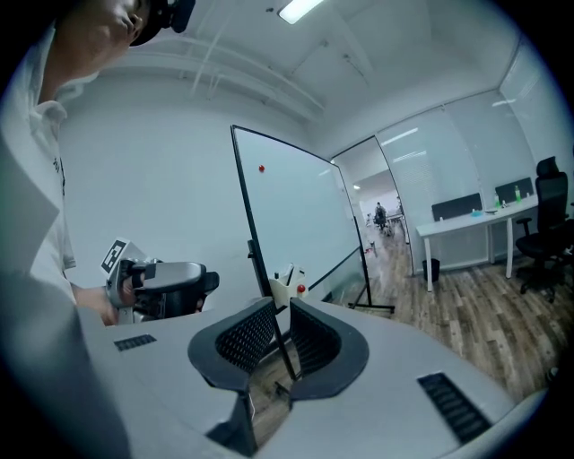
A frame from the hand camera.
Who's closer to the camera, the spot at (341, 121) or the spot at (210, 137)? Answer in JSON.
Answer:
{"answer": "spot at (210, 137)"}
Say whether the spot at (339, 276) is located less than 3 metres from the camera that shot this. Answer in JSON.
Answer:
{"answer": true}
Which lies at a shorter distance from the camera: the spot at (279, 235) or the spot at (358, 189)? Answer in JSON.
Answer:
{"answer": "spot at (279, 235)"}
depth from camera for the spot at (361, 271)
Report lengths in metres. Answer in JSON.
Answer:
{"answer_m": 2.16}
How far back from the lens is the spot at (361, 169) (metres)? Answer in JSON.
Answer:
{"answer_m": 2.09}
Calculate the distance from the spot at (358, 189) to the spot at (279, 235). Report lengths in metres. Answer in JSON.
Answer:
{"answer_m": 2.52}
